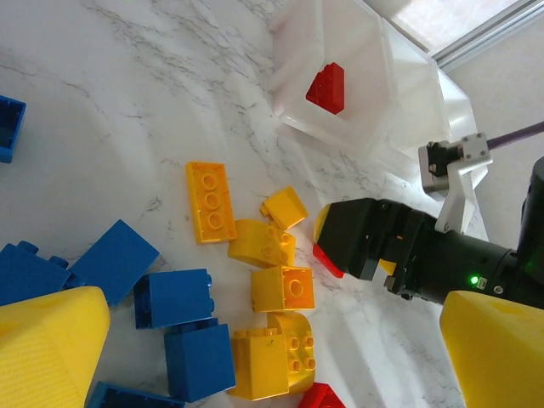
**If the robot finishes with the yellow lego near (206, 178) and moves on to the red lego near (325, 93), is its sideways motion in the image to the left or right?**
right

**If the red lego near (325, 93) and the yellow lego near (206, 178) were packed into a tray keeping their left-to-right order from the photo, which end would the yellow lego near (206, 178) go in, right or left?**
left

